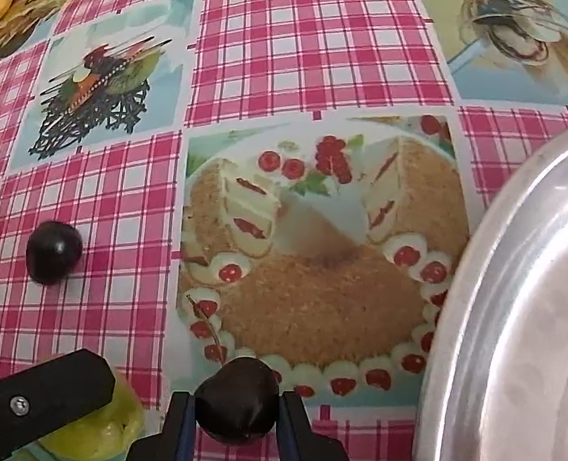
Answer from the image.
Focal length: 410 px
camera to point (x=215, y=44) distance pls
I'd estimate 8 inches.
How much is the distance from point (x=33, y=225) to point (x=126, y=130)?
About 3 inches, straight-line.
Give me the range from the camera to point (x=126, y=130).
Depth: 8 inches.
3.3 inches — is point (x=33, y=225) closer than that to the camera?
no
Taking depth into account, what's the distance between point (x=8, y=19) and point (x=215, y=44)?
11 inches
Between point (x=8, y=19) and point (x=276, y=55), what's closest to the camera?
Point (x=276, y=55) is nearer the lens.
